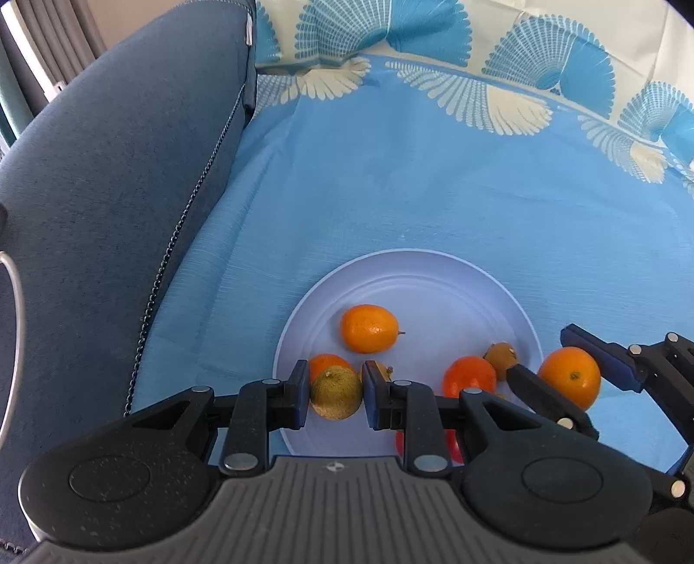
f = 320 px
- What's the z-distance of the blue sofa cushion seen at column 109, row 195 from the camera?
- About 16.5 cm
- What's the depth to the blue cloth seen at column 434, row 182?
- About 29.2 cm
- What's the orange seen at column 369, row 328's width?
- About 3.9 cm
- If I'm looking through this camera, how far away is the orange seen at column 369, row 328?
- About 20.6 cm
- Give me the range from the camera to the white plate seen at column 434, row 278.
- About 23.7 cm
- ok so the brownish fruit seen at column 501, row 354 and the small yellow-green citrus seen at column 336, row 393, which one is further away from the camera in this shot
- The brownish fruit
